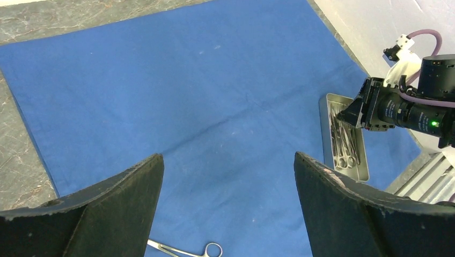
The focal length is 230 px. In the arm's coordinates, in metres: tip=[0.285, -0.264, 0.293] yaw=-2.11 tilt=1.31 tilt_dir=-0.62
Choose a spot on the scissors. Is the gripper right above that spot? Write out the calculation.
Scissors: pixel (156, 246)
Spot straight below the gripper: (185, 203)
Gap right in the picture: about -0.039 m
Gap up in the picture: about -0.064 m
Picture right, in the arm's axes = (cos(yaw), sin(yaw)) = (cos(-2.11), sin(-2.11)) = (-0.513, -0.858)
Picture up, in the arm's axes = (-sin(yaw), cos(yaw)) = (0.858, -0.513)
Move = gap right * picture right + gap up * picture up = -0.039 * (-0.513, -0.858) + (-0.064) * (0.858, -0.513) = (-0.035, 0.066) m
Target = tip + move = (0.285, -0.264) + (-0.035, 0.066) = (0.250, -0.198) m
Distance to move = sqrt((-0.035)^2 + 0.066^2) = 0.075 m
Lined up (within 0.02 m)? 0.075 >= 0.02, so no
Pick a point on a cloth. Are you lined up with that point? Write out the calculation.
Cloth: pixel (193, 83)
Spot straight below the gripper: (185, 203)
Gap right in the picture: about -0.001 m
Gap up in the picture: about 0.235 m
Picture right, in the arm's axes = (cos(yaw), sin(yaw)) = (cos(-2.11), sin(-2.11)) = (-0.513, -0.858)
Picture up, in the arm's axes = (-sin(yaw), cos(yaw)) = (0.858, -0.513)
Move = gap right * picture right + gap up * picture up = -0.001 * (-0.513, -0.858) + 0.235 * (0.858, -0.513) = (0.202, -0.120) m
Target = tip + move = (0.285, -0.264) + (0.202, -0.120) = (0.487, -0.384) m
Distance to move = sqrt(0.202^2 + (-0.120)^2) = 0.235 m
Lined up (within 0.02 m)? 0.235 >= 0.02, so no
